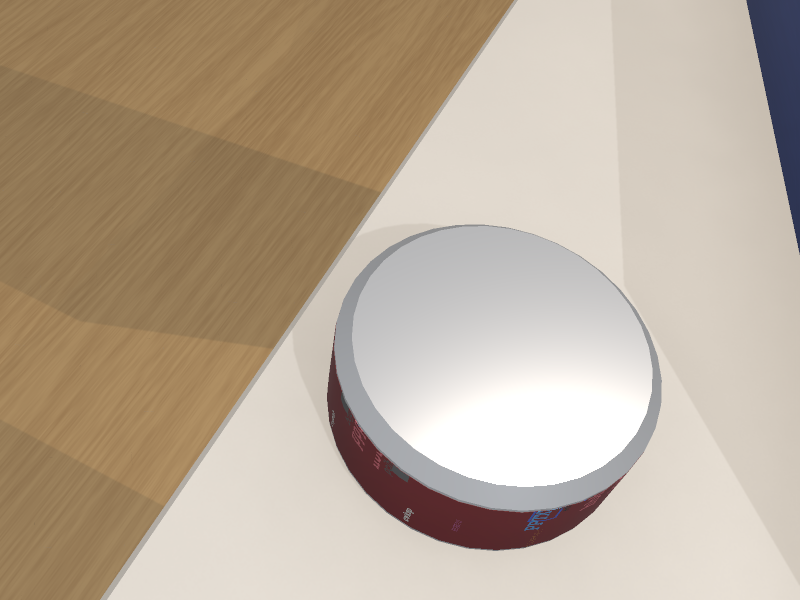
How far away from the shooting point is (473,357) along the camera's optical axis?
0.21 meters

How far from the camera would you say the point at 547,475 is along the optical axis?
192 millimetres

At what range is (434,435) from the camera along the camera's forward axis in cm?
19.3

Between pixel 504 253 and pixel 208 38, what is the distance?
147.6 cm

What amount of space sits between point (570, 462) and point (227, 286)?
109.8 centimetres

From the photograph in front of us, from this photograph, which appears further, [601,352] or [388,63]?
[388,63]

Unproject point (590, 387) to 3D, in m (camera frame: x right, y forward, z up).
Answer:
(0.047, 0.207, -0.022)

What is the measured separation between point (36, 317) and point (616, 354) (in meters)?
1.11

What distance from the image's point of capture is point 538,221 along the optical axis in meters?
0.28

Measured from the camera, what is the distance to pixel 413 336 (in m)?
0.21

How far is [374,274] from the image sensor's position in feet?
0.72

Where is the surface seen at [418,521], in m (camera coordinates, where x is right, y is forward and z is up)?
(0.005, 0.207, -0.055)

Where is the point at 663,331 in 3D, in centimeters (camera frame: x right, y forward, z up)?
(8.3, 26.5, -1.0)

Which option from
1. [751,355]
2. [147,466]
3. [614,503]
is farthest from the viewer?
[147,466]

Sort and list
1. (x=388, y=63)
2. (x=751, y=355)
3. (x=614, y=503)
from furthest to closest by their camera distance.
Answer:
(x=388, y=63) → (x=751, y=355) → (x=614, y=503)

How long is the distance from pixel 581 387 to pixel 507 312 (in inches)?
1.06

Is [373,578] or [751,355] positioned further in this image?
[751,355]

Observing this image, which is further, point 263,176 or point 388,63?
point 388,63

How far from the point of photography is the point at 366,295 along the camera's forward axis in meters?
0.21

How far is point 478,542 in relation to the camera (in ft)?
0.68

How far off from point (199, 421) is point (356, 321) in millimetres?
957

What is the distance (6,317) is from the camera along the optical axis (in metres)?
1.17

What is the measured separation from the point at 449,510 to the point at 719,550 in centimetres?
8.2
